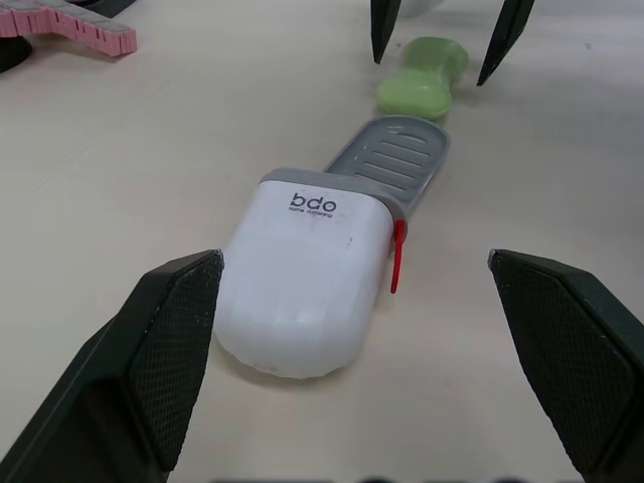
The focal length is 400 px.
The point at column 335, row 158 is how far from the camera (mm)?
about 234 mm

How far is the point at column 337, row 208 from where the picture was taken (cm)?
about 17.5 cm

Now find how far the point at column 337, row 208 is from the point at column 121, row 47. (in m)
about 0.308 m

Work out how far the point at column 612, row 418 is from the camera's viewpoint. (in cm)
about 6.1 cm

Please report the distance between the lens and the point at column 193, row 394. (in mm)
about 80 mm

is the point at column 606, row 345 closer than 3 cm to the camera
no

